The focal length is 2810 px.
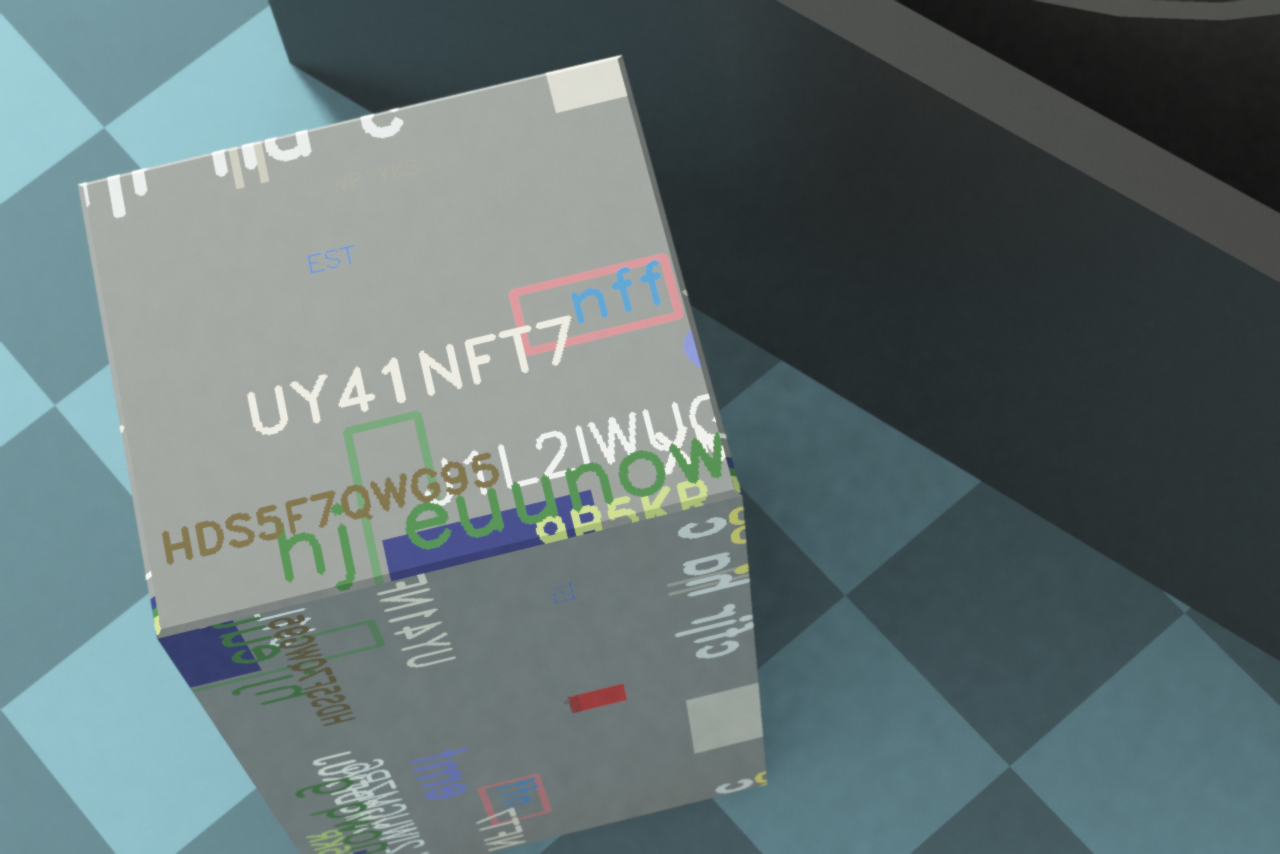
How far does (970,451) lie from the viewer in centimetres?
48.1

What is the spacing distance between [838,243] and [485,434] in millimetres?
104

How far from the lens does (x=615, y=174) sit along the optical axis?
0.37 m

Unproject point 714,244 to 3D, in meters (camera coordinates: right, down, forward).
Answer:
(0.013, -0.031, 0.476)

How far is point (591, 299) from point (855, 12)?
0.06 m

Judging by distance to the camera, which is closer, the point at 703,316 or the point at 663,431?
the point at 663,431

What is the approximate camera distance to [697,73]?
425 mm

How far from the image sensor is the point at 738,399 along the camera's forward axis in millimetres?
498

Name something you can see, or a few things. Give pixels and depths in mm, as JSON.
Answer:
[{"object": "box", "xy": [435, 470], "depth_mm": 357}]

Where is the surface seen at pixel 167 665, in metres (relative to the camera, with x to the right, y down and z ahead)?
(-0.081, 0.041, 0.485)

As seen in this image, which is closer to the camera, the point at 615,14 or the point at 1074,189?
the point at 1074,189

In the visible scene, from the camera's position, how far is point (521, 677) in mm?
394

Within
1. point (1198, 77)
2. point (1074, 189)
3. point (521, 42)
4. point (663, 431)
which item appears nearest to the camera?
point (663, 431)

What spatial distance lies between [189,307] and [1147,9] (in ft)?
0.48

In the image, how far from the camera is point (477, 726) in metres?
0.41

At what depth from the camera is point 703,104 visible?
433mm

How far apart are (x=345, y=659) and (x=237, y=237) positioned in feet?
0.19

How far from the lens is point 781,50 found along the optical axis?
402mm
